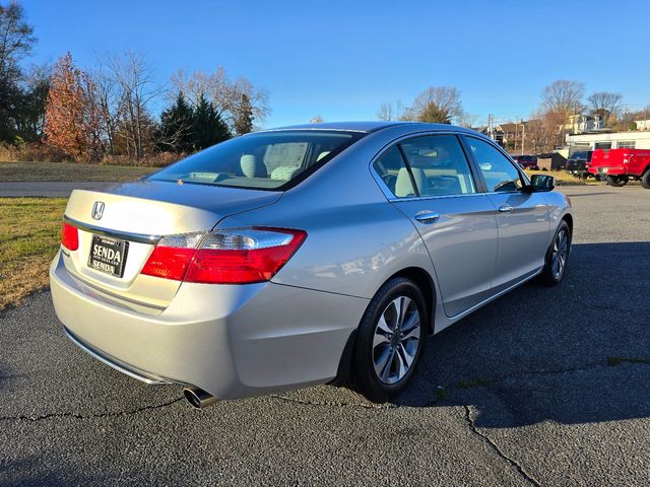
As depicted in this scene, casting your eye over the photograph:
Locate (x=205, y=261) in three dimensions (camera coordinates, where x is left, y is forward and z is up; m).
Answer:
(0.52, 2.07, -0.08)

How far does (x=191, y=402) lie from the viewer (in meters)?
2.25

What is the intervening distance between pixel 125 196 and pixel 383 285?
1434mm

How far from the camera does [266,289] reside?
2.10 meters

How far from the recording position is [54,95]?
38219 mm

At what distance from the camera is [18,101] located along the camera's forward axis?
44.1m

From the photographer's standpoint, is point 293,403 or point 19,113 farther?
point 19,113

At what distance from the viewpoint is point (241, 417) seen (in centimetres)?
269

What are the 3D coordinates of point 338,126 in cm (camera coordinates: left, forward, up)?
(-10, 340, 83)

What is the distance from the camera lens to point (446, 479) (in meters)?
2.19

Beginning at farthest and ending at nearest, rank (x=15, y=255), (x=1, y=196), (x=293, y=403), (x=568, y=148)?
1. (x=568, y=148)
2. (x=1, y=196)
3. (x=15, y=255)
4. (x=293, y=403)

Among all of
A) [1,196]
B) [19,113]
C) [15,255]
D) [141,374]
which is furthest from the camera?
[19,113]

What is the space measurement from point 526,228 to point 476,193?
915 millimetres

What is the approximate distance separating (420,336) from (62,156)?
40483 mm

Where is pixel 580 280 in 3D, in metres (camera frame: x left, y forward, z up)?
(-2.92, 5.46, -0.42)

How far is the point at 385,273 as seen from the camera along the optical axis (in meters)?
2.60

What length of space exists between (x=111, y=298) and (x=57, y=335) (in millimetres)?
1800

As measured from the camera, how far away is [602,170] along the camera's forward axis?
72.0 feet

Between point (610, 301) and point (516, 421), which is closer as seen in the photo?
point (516, 421)

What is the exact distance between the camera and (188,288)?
2.09m

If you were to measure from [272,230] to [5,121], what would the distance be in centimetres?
5309

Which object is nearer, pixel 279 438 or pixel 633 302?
pixel 279 438

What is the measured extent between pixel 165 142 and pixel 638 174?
1483 inches
